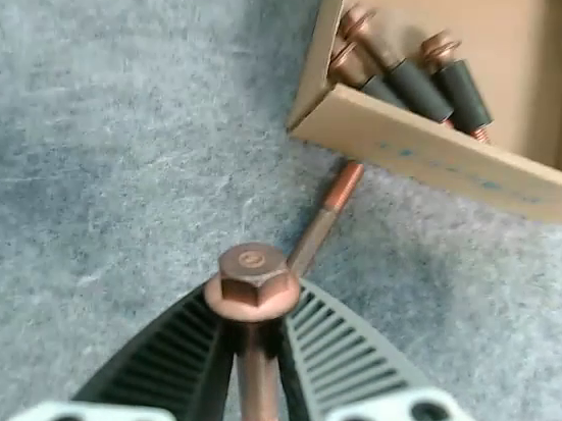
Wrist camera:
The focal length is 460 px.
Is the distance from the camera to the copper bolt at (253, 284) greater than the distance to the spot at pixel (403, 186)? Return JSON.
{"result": false}
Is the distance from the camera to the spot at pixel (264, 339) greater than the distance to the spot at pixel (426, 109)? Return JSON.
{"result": false}
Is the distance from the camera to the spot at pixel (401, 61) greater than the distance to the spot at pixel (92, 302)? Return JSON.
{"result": true}
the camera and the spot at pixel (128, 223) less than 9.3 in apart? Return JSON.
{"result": true}
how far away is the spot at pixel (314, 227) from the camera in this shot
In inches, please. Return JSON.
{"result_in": 7.9}
